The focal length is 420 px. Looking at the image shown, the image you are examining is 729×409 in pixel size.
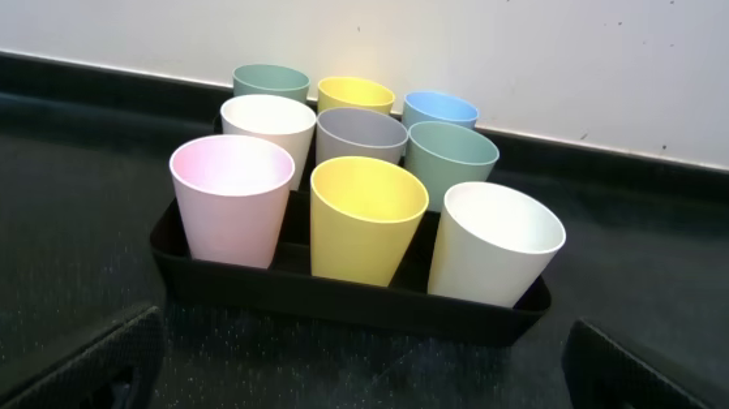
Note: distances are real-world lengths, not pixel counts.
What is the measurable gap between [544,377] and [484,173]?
0.525 ft

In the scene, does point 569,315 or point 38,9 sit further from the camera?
point 38,9

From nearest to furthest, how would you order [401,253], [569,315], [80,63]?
[401,253], [569,315], [80,63]

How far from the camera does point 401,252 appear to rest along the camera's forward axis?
11.24 inches

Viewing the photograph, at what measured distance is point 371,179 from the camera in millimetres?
318

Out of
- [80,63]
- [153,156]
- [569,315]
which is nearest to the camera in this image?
[569,315]

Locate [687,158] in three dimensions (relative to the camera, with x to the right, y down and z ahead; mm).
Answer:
(427, -61, 577)

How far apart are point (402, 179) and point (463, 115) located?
202 mm

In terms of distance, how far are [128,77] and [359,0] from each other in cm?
28.0

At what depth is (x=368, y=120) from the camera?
1.285ft

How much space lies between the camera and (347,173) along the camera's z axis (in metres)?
0.31

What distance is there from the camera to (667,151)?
1.876ft

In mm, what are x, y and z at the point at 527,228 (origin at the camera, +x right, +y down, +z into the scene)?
(114, 17, 302)

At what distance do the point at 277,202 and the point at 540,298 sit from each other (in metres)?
0.19

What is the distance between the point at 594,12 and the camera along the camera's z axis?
18.96 inches

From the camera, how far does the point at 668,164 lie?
1.854 ft

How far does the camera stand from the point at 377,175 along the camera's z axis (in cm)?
31.6

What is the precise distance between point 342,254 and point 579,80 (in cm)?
41.1

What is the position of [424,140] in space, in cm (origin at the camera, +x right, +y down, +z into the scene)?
(5.7, -6.2, 40.8)

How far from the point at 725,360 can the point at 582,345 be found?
0.35 metres

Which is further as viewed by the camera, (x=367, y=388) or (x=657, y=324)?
(x=657, y=324)

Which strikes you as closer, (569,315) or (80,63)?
(569,315)

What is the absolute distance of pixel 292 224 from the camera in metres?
0.34
